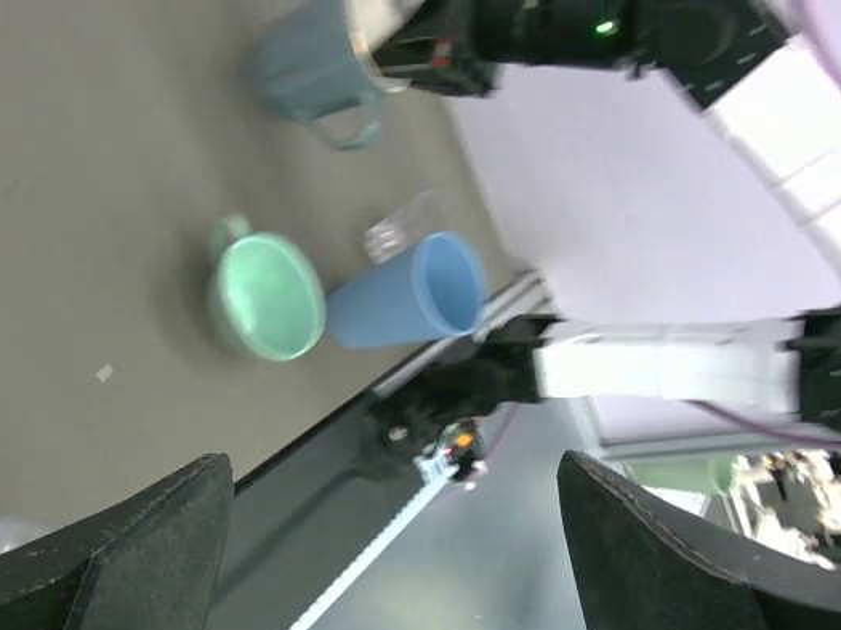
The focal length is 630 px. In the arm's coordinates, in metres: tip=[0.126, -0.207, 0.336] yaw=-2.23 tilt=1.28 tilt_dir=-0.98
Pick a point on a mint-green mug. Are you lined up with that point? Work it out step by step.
Mint-green mug: at (265, 295)
Where the gripper would land if it went straight down: (5, 520)
Error right in the picture ~ 0.158 m
Error up in the picture ~ 0.187 m
Picture right, in the arm's axes = (cos(yaw), sin(yaw)) = (cos(-2.23), sin(-2.23)) = (-0.612, -0.790)
Picture up, in the arm's axes = (-sin(yaw), cos(yaw)) = (0.790, -0.612)
Move = error right * picture right + error up * picture up = 0.158 * (-0.612, -0.790) + 0.187 * (0.790, -0.612) = (0.051, -0.239) m
New position = tip + move = (0.126, -0.207) + (0.051, -0.239) = (0.177, -0.446) m
Length of the move = sqrt(0.051**2 + (-0.239)**2) = 0.244 m
Lined up (within 0.02 m)? 0.244 >= 0.02, so no
